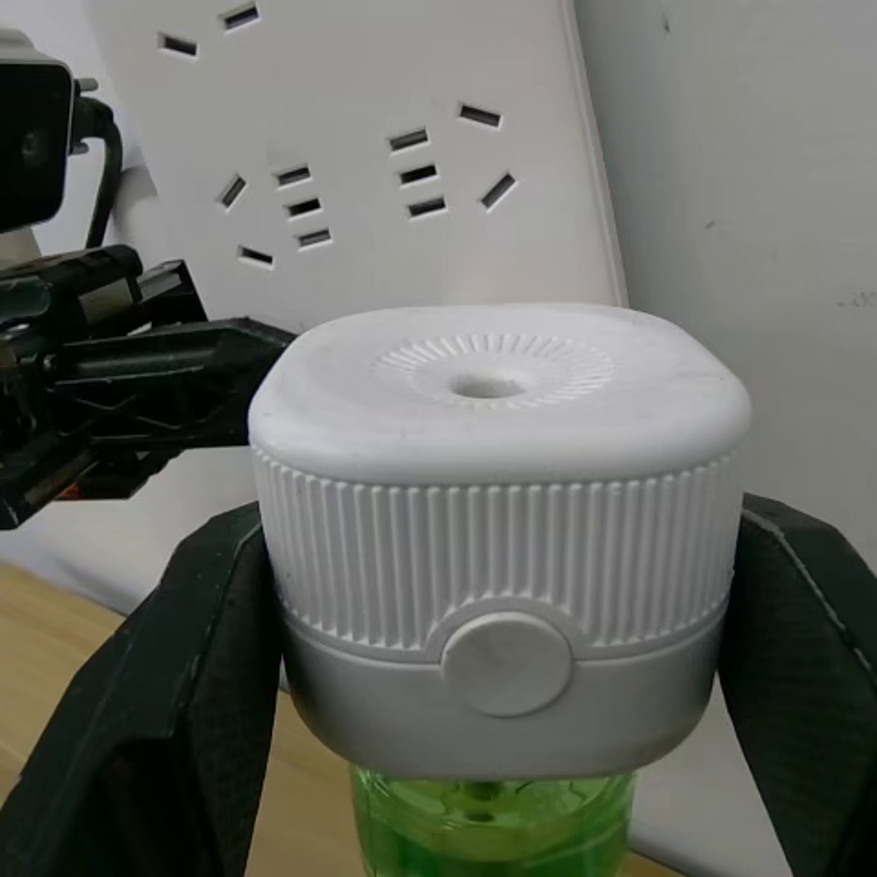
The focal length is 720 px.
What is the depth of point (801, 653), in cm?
7.0
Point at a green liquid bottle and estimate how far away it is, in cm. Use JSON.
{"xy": [483, 832], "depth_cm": 8.8}
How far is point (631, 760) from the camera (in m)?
0.079
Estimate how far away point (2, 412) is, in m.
0.168
